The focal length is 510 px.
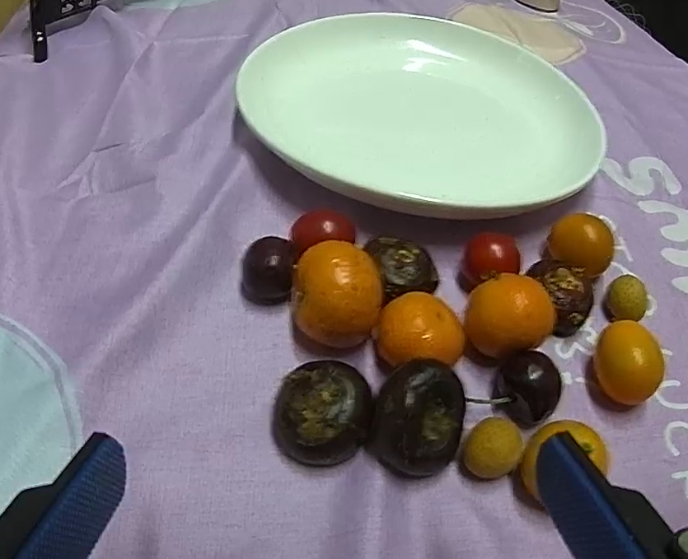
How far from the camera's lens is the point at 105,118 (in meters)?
0.334

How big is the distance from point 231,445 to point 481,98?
0.316 metres

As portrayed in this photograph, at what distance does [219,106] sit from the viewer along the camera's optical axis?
0.343 m

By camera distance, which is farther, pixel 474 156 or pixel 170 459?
pixel 474 156

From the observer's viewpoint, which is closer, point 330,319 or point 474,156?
point 330,319

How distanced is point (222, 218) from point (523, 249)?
167mm

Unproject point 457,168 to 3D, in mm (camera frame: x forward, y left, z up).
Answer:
(309, -72, 70)

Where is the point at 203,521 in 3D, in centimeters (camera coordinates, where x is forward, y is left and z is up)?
(16.9, 5.2, -9.0)

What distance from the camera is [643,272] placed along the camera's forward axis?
0.270 meters

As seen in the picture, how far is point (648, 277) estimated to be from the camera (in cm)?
26.7

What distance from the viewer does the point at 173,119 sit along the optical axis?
33.2 centimetres

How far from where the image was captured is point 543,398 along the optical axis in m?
0.195

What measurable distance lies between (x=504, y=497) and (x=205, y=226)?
0.636 feet

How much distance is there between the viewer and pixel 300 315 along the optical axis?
0.211 m

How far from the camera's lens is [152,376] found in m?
0.206

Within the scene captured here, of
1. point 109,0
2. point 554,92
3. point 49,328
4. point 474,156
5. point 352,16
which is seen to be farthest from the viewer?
point 109,0

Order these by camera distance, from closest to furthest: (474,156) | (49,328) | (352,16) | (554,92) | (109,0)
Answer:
(49,328) < (474,156) < (554,92) < (352,16) < (109,0)

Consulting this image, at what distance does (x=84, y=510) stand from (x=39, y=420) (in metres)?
0.130

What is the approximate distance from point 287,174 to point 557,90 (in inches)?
8.97

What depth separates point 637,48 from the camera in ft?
1.660

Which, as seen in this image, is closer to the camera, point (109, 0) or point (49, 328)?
point (49, 328)

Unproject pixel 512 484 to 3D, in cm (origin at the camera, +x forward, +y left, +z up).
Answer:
(18.5, -6.9, -8.3)

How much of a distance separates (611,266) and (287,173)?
0.665ft
